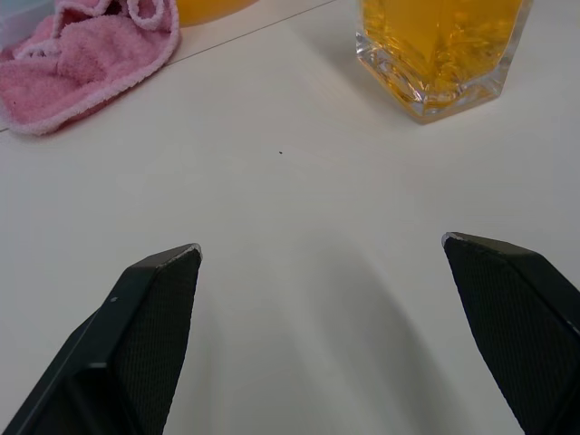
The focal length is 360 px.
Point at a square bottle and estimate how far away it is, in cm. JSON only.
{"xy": [439, 50], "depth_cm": 17.4}
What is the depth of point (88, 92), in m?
0.272
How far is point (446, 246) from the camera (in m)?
0.100
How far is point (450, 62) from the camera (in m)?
0.180
